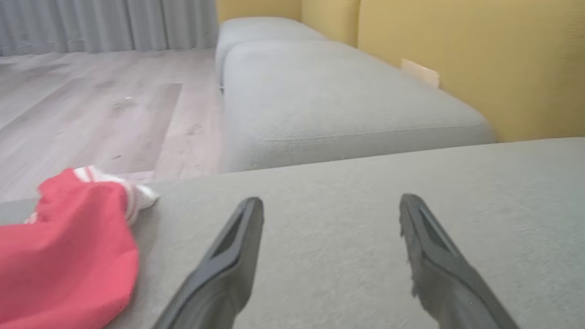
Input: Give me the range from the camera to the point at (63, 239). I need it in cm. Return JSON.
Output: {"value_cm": 24.7}
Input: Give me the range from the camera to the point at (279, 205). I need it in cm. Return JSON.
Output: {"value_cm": 36.2}
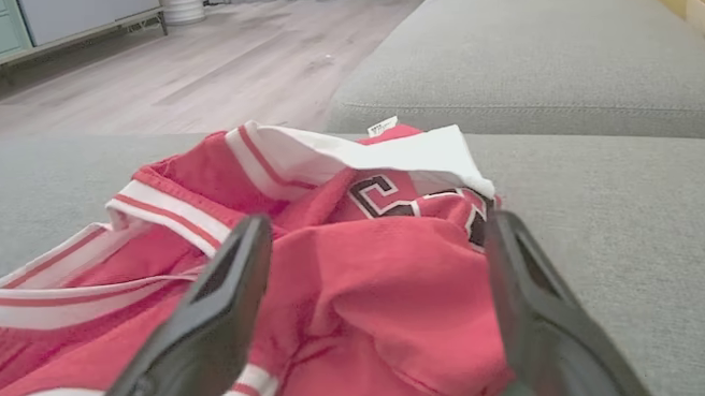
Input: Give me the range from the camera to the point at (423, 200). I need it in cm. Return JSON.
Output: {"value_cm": 24.4}
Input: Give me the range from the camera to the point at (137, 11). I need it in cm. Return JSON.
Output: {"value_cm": 291.6}
